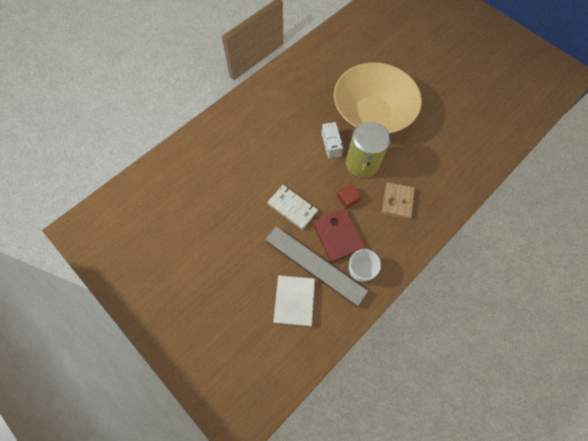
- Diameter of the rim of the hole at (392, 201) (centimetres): 1.9
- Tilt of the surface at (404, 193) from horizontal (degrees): 0
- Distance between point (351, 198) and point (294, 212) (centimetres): 12.2
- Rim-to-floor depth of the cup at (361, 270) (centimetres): 4.1
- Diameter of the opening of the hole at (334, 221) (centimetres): 1.9
